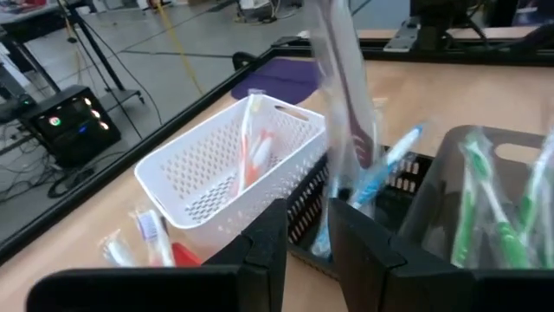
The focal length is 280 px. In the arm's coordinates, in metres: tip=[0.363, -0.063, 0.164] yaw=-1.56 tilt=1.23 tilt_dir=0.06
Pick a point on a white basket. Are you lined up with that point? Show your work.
White basket: pixel (209, 164)
Spot straight below the gripper: below the picture
Error right in the picture ≈ -0.132 m
Error up in the picture ≈ 0.222 m
Picture right, in the arm's axes = (cos(yaw), sin(yaw)) = (cos(-1.56), sin(-1.56)) = (0.011, -1.000)
Picture up, in the arm's axes = (-sin(yaw), cos(yaw)) = (1.000, 0.011)
Move = error right × picture right + error up × picture up = -0.132 × (0.011, -1.000) + 0.222 × (1.000, 0.011) = (0.221, 0.134) m
Target = tip + move = (0.363, -0.063) + (0.221, 0.134) = (0.584, 0.071) m
Distance to move = √(0.221² + 0.134²) = 0.258 m
Lined up (within 0.02 m)? 0.258 ≥ 0.02, so no
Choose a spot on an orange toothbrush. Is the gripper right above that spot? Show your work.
Orange toothbrush: pixel (255, 147)
Spot straight below the gripper: below the picture
Error right in the picture ≈ -0.063 m
Error up in the picture ≈ 0.233 m
Picture right, in the arm's axes = (cos(yaw), sin(yaw)) = (cos(-1.56), sin(-1.56)) = (0.011, -1.000)
Picture up, in the arm's axes = (-sin(yaw), cos(yaw)) = (1.000, 0.011)
Move = error right × picture right + error up × picture up = -0.063 × (0.011, -1.000) + 0.233 × (1.000, 0.011) = (0.232, 0.066) m
Target = tip + move = (0.363, -0.063) + (0.232, 0.066) = (0.595, 0.003) m
Distance to move = √(0.232² + 0.066²) = 0.241 m
Lined up (within 0.02 m)? 0.241 ≥ 0.02, so no
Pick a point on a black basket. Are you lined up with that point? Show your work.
Black basket: pixel (408, 173)
Spot straight below the gripper: below the picture
Error right in the picture ≈ 0.110 m
Error up in the picture ≈ 0.150 m
Picture right, in the arm's axes = (cos(yaw), sin(yaw)) = (cos(-1.56), sin(-1.56)) = (0.011, -1.000)
Picture up, in the arm's axes = (-sin(yaw), cos(yaw)) = (1.000, 0.011)
Move = error right × picture right + error up × picture up = 0.110 × (0.011, -1.000) + 0.150 × (1.000, 0.011) = (0.151, -0.108) m
Target = tip + move = (0.363, -0.063) + (0.151, -0.108) = (0.514, -0.171) m
Distance to move = √(0.151² + (-0.108)²) = 0.186 m
Lined up (within 0.02 m)? 0.186 ≥ 0.02, so no
